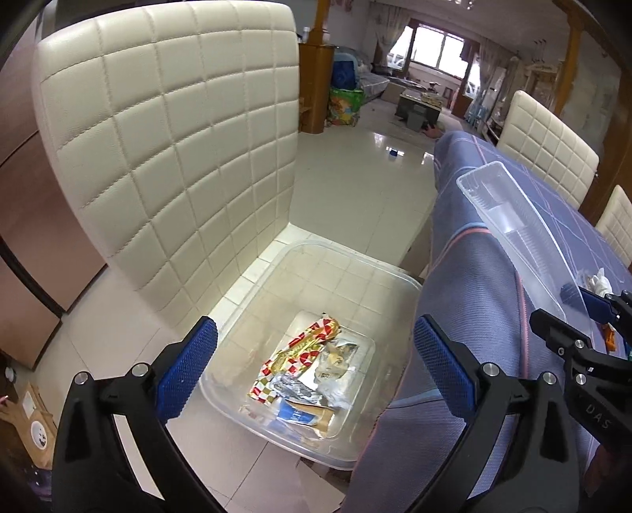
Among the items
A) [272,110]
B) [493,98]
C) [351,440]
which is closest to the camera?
[351,440]

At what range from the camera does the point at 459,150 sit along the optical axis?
367 mm

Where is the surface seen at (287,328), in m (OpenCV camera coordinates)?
(-0.050, 0.133, 0.420)

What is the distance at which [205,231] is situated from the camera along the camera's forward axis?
328mm

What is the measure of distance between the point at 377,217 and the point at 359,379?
114.8 cm

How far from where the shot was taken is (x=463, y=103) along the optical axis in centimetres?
386.3

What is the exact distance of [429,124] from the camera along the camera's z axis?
2.59 m

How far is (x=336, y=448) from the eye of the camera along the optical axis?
0.27 metres

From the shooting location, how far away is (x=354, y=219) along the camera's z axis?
52.79 inches

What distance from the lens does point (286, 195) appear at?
1.650 feet

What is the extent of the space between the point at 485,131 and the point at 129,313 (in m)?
5.34

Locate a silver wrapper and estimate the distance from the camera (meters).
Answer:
(336, 367), 0.363 meters

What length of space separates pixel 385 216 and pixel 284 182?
105.3cm

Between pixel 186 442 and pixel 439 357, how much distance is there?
889 mm

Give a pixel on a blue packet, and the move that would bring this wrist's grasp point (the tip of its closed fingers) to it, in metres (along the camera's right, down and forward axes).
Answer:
[300,414], offset (-0.023, 0.209, 0.179)

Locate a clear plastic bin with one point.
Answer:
(307, 316)

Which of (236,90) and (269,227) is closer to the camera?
(236,90)

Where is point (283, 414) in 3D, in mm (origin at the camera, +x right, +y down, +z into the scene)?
(-47, 242, 307)

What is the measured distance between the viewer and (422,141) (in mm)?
2413

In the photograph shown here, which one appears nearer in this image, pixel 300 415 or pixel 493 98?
pixel 300 415
